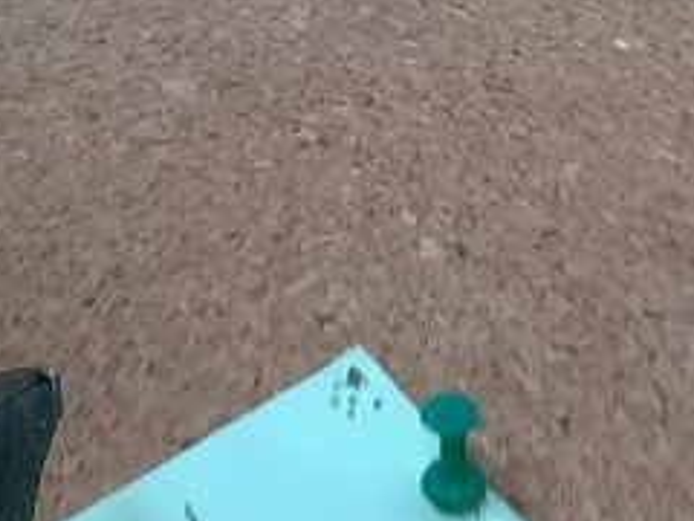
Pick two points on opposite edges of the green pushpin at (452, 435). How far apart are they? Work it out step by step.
Actual size ≈ 1.4 cm
Edges: (451, 391), (456, 513)
Apparent size = √((456 − 451)² + (513 − 391)²) = 122 px
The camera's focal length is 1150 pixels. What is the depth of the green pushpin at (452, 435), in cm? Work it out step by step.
Depth = focal length × actual size ÷ apparent size = 1150 × 1.4 ÷ 122 = 13.2 cm
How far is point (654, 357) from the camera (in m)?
0.148
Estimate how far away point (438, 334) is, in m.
0.151
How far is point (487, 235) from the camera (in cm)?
16.3
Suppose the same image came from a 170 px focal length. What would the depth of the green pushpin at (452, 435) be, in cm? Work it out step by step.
Depth = focal length × actual size ÷ apparent size = 170 × 1.4 ÷ 122 = 2.0 cm
